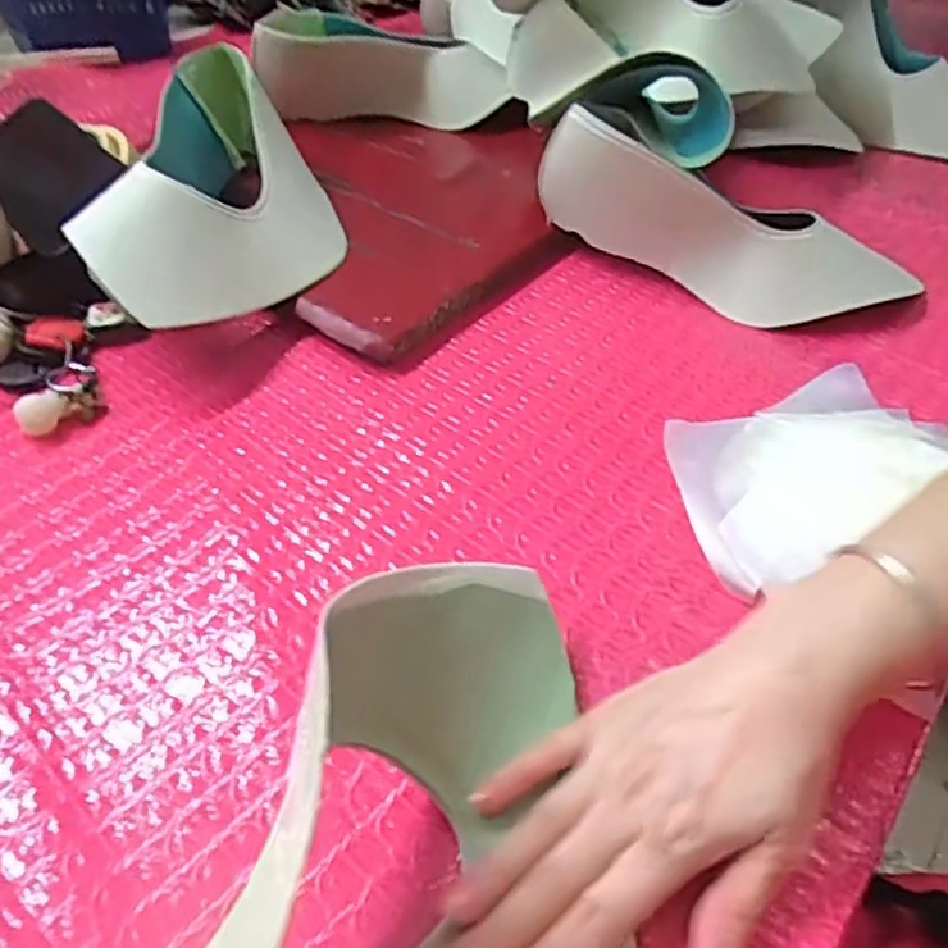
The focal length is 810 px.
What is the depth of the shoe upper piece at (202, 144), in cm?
49.7
